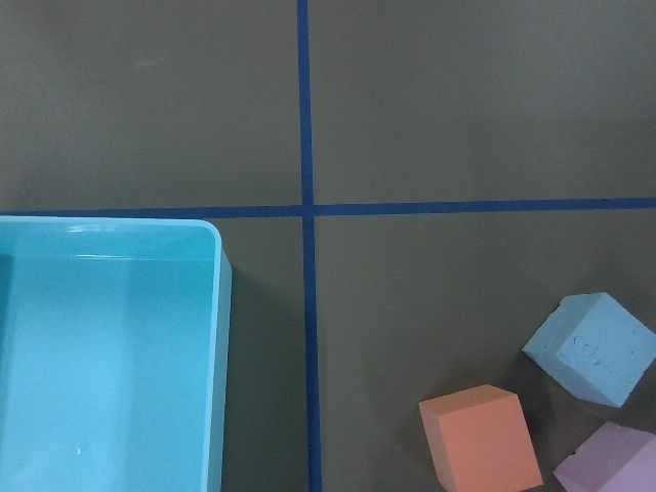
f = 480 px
1. What is the depth value of the spot at x=418, y=188?
A. 19.3cm
B. 91.5cm
C. 42.1cm
C
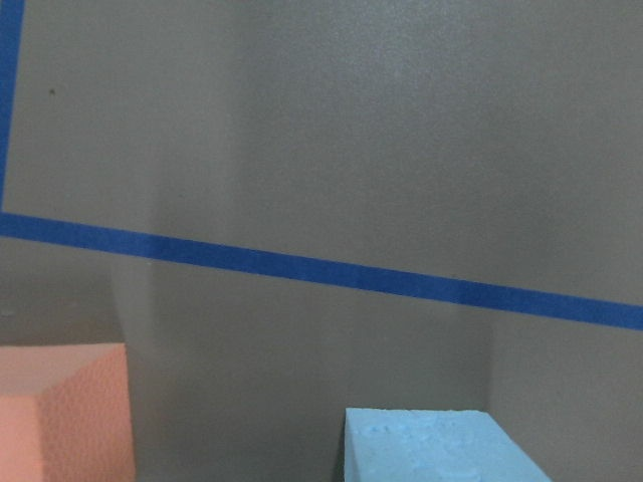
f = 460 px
2. What is the depth value of the spot at x=413, y=388?
A. 19.4cm
B. 27.8cm
A
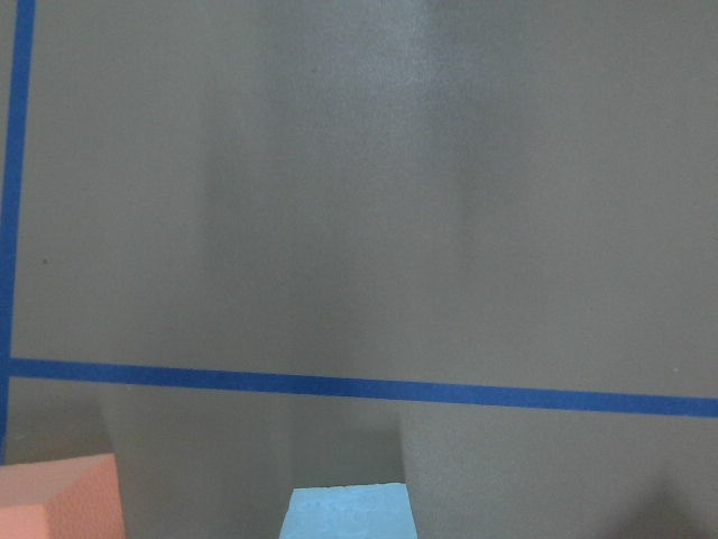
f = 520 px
3. What is the depth value of the spot at x=37, y=489?
A. 63.2cm
B. 23.1cm
C. 38.2cm
D. 104.4cm
B
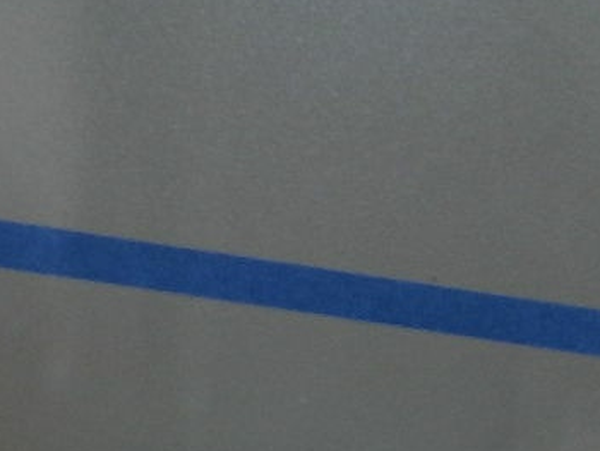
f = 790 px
4. What is the depth value of the spot at x=23, y=40?
A. 8.1cm
B. 16.2cm
B
